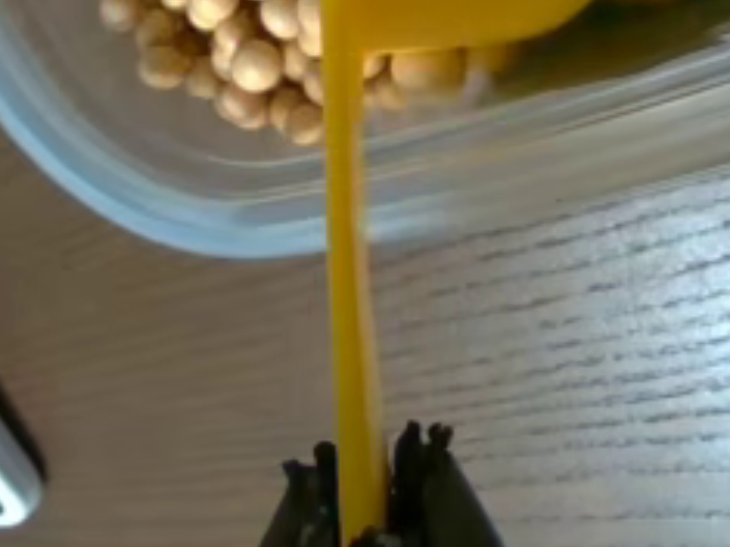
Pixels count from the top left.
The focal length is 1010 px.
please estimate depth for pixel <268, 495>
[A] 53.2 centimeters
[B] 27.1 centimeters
B
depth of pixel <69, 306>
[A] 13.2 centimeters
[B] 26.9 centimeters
B
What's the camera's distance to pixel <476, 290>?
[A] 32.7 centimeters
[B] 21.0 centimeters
B
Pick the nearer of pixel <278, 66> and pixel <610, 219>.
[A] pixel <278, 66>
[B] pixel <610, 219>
A
